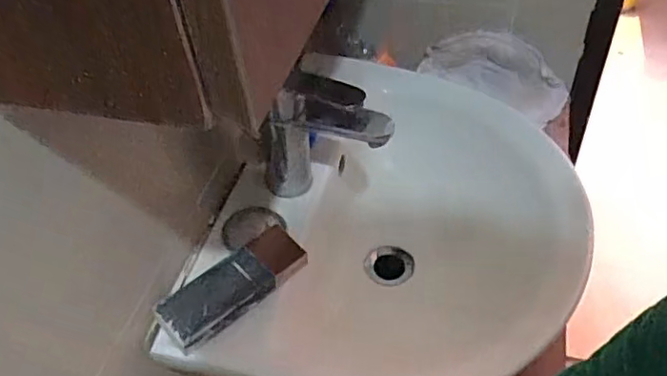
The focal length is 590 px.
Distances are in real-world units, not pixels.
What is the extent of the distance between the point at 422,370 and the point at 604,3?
0.57 m

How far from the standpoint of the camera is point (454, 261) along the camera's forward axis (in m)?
0.75

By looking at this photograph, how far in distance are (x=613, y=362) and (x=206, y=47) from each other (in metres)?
0.35

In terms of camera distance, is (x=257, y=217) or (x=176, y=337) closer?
(x=176, y=337)

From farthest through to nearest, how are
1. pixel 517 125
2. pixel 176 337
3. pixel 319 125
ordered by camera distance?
1. pixel 517 125
2. pixel 319 125
3. pixel 176 337

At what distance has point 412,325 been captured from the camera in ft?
2.13

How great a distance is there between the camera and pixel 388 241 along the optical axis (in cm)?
80.1

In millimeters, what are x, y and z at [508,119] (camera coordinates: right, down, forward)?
(239, -93, 808)

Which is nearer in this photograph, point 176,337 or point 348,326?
point 176,337

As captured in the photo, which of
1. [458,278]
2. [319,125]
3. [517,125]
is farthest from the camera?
[517,125]

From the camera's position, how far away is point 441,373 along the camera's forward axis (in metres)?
0.57

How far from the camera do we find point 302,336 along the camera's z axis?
587 millimetres

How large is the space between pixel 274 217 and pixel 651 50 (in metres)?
2.19

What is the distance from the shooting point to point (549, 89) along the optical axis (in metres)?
0.88

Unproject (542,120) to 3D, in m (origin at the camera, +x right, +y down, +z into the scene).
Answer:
(0.300, -0.096, 0.849)

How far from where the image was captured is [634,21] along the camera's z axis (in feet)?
7.80

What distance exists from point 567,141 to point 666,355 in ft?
1.72

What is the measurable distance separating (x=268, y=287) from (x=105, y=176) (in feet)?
0.67

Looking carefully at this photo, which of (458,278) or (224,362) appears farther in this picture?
(458,278)

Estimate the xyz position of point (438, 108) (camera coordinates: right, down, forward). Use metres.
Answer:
(0.145, -0.109, 0.814)

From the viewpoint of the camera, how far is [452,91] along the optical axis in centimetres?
80.0

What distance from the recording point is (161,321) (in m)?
0.54

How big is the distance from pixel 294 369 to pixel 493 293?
0.849 feet
